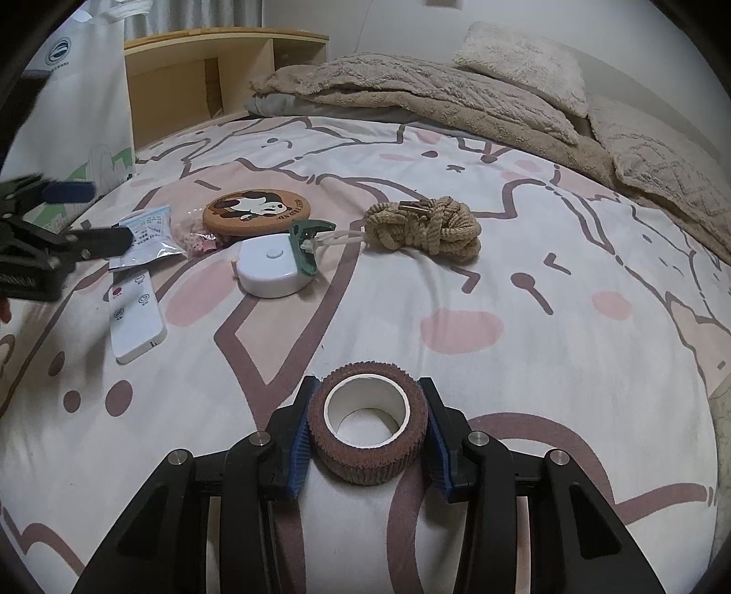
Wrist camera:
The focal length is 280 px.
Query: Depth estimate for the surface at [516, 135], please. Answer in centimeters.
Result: About 43.9 centimeters.
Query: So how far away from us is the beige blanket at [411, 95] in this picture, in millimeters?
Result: About 469 millimeters.
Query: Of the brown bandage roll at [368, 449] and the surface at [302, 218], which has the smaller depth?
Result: The brown bandage roll at [368, 449].
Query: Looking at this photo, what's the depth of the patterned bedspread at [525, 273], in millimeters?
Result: About 166 millimeters.
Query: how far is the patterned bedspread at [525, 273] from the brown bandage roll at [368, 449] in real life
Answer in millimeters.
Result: About 152 millimeters.
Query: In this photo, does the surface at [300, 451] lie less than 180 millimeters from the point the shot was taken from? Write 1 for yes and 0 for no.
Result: 1
